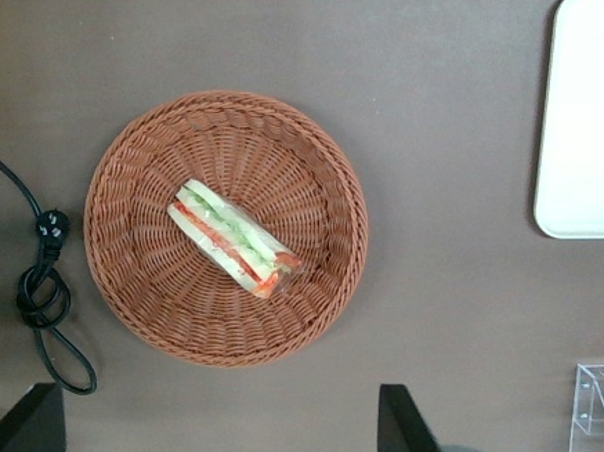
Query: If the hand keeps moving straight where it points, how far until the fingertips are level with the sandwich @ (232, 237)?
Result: 34.7 centimetres.
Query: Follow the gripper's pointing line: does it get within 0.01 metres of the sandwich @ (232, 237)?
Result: No.
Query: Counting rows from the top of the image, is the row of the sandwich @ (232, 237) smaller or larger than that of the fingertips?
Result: Smaller.
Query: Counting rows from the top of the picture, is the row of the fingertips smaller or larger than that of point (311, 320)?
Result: Larger.
